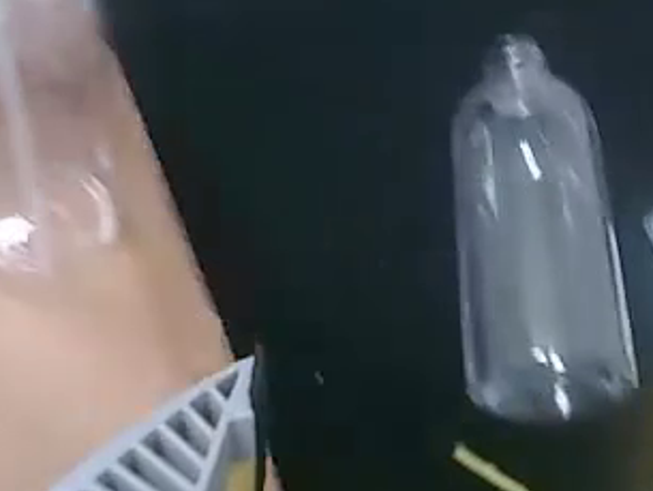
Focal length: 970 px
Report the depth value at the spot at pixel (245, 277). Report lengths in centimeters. about 27.7 cm
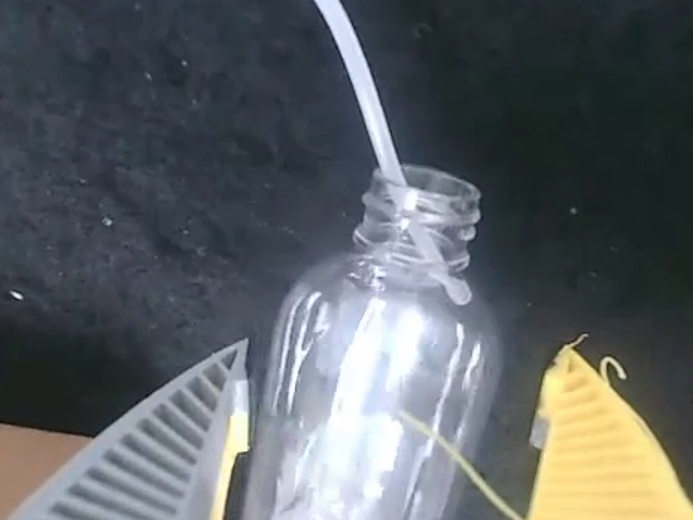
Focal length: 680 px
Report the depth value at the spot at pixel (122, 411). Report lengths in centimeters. about 16.5 cm
